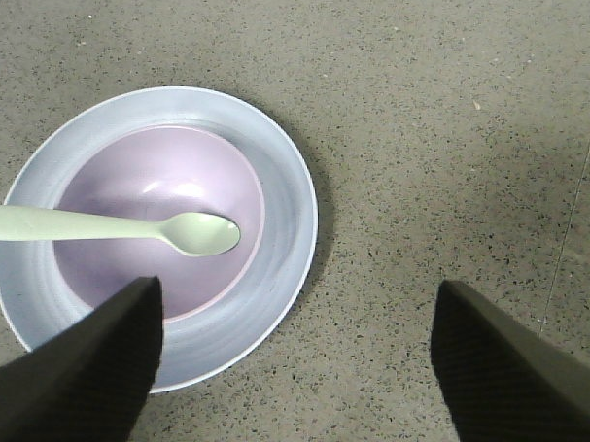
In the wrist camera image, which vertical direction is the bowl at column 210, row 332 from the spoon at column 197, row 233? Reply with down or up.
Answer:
Down
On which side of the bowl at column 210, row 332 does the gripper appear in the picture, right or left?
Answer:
Right
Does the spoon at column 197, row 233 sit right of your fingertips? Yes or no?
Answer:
No
